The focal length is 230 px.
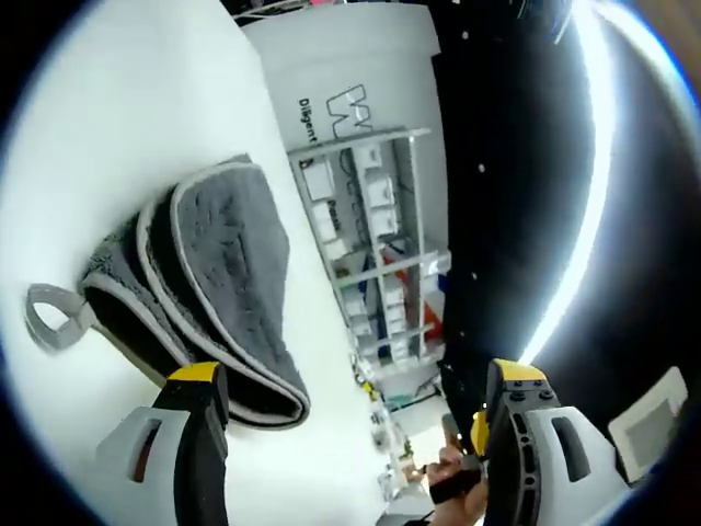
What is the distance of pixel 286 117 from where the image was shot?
2152mm

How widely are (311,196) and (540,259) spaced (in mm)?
2702

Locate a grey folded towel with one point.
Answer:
[214, 279]

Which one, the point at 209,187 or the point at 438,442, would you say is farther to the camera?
the point at 438,442

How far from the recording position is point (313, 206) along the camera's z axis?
252.5cm

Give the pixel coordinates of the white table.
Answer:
[121,121]

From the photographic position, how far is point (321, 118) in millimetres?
2254

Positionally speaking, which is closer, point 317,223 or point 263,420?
point 263,420

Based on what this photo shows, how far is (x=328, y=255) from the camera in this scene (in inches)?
114.54

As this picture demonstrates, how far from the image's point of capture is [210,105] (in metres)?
0.21

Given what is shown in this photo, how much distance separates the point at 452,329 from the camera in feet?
14.49

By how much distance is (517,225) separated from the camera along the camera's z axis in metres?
2.23

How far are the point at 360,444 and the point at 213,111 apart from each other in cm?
84.8

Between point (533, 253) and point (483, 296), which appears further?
point (483, 296)

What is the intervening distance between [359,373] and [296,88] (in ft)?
8.89

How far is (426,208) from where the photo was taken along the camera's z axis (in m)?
3.26

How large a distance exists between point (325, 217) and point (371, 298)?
1.88 m

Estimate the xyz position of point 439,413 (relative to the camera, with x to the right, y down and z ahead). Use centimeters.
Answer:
(208.0, 370.0, 453.8)

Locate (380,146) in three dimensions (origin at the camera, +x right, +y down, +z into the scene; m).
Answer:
(0.315, -1.416, 2.581)
